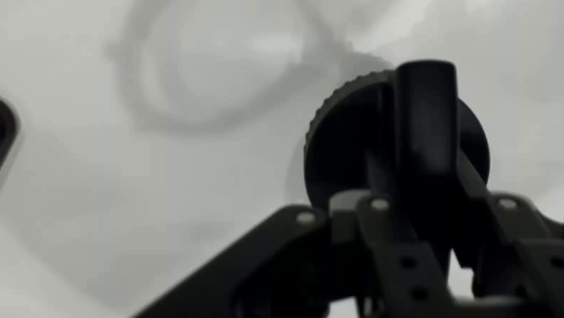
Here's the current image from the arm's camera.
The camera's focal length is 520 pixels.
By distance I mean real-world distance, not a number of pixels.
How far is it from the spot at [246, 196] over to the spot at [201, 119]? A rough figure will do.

That's roughly 0.05 meters.

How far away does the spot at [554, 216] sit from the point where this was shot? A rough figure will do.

About 0.28 meters from the camera.

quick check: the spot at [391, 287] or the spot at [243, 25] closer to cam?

The spot at [391, 287].

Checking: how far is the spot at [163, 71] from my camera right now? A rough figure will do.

The spot at [163, 71] sits about 0.25 meters away.

